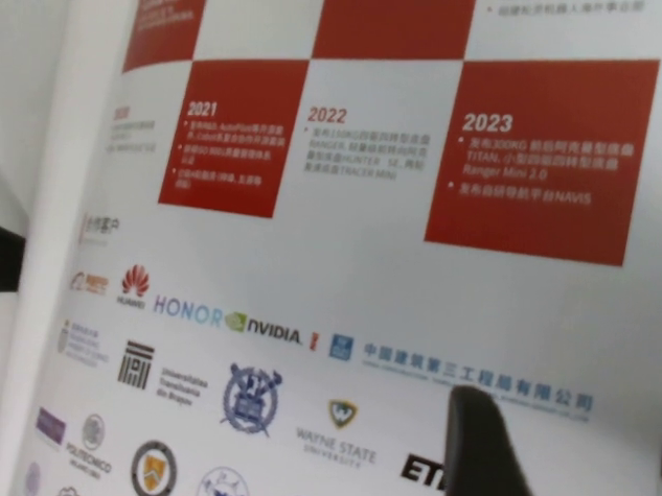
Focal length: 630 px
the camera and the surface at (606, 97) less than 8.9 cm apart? Nope.
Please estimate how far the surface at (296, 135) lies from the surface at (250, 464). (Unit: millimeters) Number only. 86
